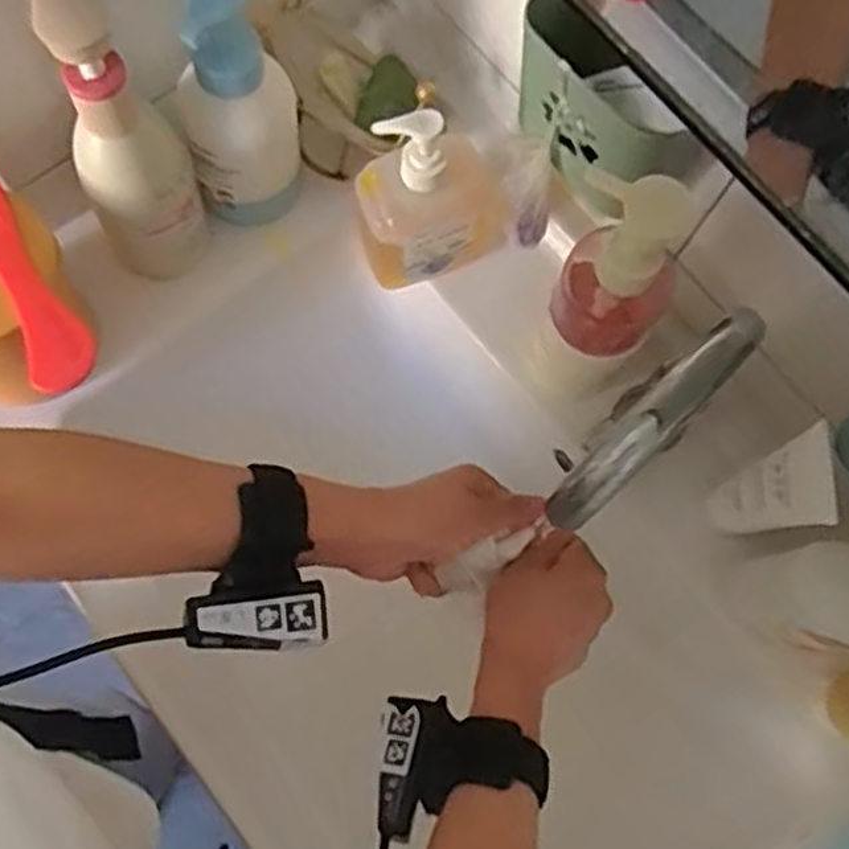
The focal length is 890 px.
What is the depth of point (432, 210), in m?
0.594
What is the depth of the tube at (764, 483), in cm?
57.1
